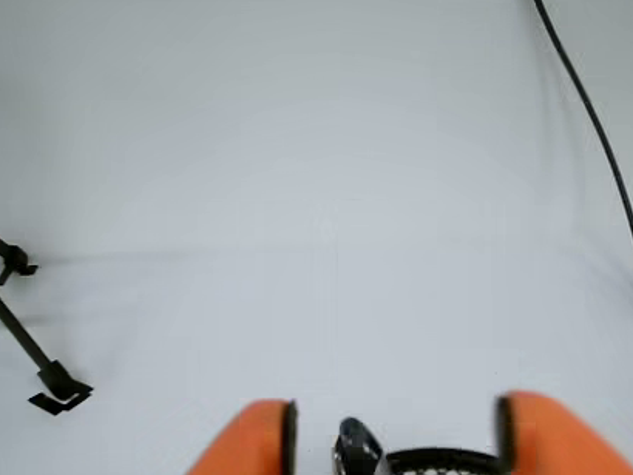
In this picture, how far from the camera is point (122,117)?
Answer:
40.4 centimetres
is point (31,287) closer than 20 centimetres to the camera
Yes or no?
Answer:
no
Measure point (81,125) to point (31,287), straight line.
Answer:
12.2 centimetres
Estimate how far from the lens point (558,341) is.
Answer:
36.3 centimetres
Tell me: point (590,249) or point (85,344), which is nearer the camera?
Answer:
point (85,344)
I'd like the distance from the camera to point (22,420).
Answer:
27.5 centimetres
